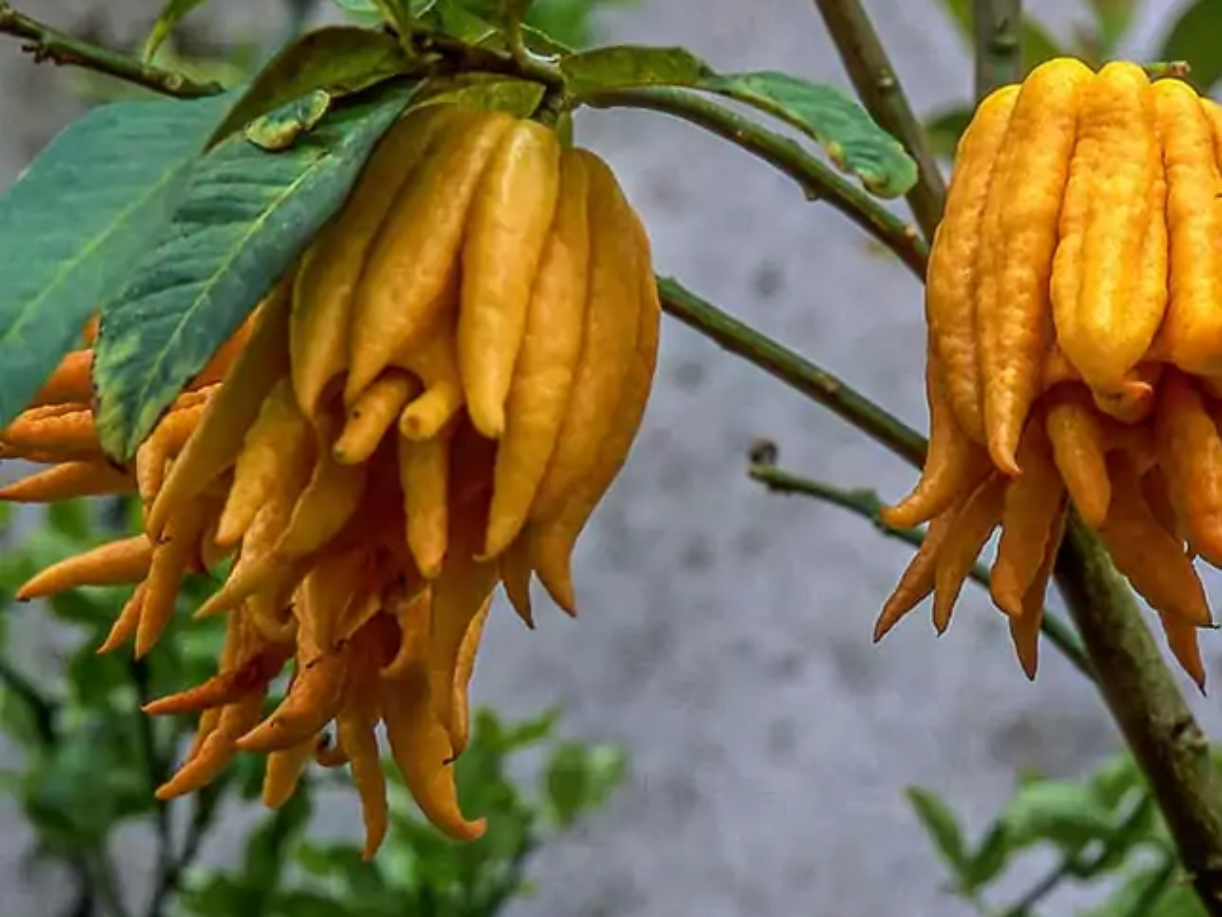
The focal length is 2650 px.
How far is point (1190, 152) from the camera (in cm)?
58.5
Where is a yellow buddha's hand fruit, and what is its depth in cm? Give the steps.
Position in the image: (1131, 361)
Opposite edges: (1063, 59), (1200, 680)
Apparent size = √((1200 − 1063)² + (680 − 59)²) = 636 px
Physical size ≈ 13.7 cm
Depth = focal length × physical size ÷ apparent size = 2650 × 13.7 ÷ 636 = 57.1 cm
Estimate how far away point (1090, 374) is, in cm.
55.4
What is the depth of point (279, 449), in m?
0.551
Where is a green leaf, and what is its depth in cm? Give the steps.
Position in the image: (224, 259)
Opposite edges: (99, 430), (399, 84)
Apparent size = √((399 − 99)² + (430 − 84)²) = 458 px
Physical size ≈ 9.5 cm
Depth = focal length × physical size ÷ apparent size = 2650 × 9.5 ÷ 458 = 55.0 cm
